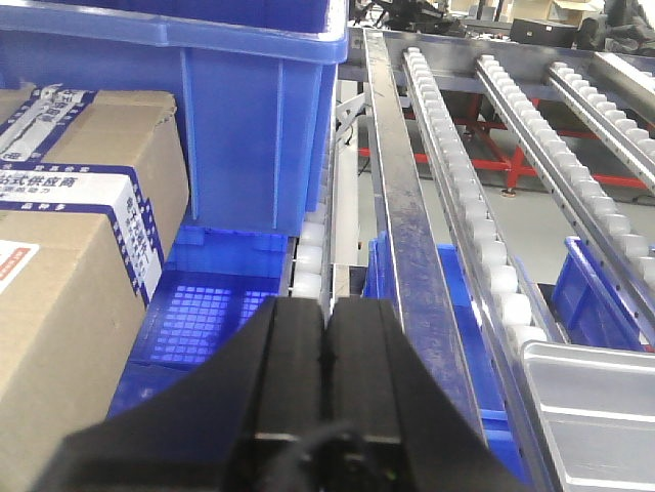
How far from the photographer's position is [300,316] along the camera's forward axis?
11.0 centimetres

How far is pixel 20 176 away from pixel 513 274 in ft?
1.23

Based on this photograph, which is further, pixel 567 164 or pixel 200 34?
pixel 567 164

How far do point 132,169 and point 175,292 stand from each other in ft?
2.38

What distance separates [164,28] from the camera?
11.99 inches

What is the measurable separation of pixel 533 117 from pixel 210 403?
2.643ft

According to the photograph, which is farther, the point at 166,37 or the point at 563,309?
the point at 563,309

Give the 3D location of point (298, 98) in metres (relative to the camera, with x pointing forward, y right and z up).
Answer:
(0.338, -0.012, 0.083)

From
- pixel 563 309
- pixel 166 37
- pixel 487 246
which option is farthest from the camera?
pixel 563 309

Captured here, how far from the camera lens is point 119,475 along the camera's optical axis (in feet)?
0.18

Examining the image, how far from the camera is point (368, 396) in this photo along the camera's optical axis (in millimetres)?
82

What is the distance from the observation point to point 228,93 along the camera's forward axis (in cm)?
34.0

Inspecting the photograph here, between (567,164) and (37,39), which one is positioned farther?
(567,164)

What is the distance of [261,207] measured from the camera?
0.41m

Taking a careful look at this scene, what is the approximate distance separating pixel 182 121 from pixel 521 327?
28.6 centimetres

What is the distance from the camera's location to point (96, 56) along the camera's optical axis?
1.077ft

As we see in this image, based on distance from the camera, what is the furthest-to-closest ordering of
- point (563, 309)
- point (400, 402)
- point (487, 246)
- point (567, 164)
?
point (563, 309)
point (567, 164)
point (487, 246)
point (400, 402)

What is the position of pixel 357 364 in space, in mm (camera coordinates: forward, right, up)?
(90, 7, -25)

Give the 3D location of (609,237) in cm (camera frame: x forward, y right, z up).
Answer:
(52.8, 30.4, -1.5)

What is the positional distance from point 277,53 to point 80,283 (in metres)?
0.18

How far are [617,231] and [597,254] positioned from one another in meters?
0.03

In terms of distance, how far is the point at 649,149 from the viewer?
2.147 ft

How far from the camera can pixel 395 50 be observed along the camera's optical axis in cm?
102.7
